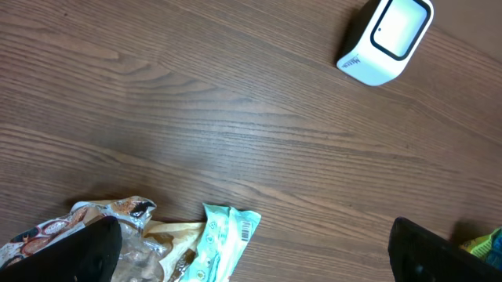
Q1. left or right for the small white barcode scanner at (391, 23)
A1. Right

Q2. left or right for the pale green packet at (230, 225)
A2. Left

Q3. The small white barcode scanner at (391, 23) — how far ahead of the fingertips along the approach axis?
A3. 33.1 centimeters

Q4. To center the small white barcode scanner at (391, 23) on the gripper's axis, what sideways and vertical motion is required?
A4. Right by 19.9 centimeters / up by 6.6 centimeters

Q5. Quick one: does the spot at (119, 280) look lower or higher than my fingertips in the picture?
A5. Lower

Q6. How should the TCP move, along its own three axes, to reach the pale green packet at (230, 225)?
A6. Left by 2.8 centimeters / down by 16.8 centimeters / forward by 17.4 centimeters

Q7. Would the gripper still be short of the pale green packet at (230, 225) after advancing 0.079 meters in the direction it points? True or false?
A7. True

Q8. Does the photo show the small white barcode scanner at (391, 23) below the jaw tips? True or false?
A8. False

